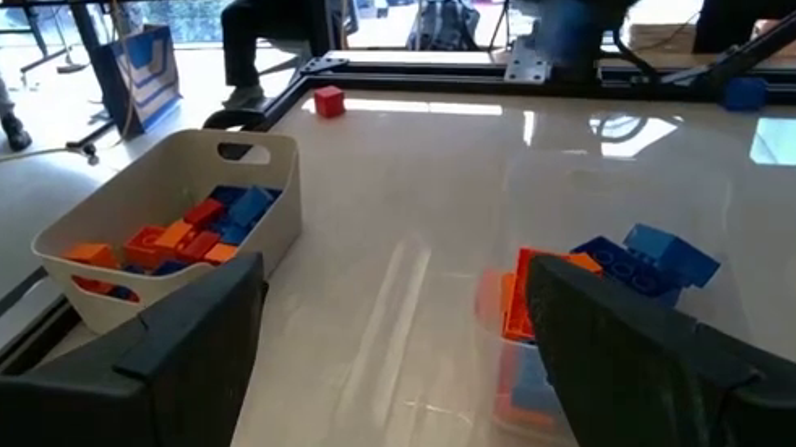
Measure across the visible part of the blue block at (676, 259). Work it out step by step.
Physical span ~ 5.8 cm
Edge pixels: (632, 230), (708, 280)
Span in pixels = sqrt((708 - 632)**2 + (280 - 230)**2) = 91 px
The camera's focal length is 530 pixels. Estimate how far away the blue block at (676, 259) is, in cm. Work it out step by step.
Distance from the camera = focal length * physical span / span in pixels = 530 * 5.8 / 91 = 33.8 cm
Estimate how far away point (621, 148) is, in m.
0.544
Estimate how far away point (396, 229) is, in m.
0.472
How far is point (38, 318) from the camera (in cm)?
39.8
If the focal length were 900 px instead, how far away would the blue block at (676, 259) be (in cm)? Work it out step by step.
Distance from the camera = focal length * physical span / span in pixels = 900 * 5.8 / 91 = 57.4 cm
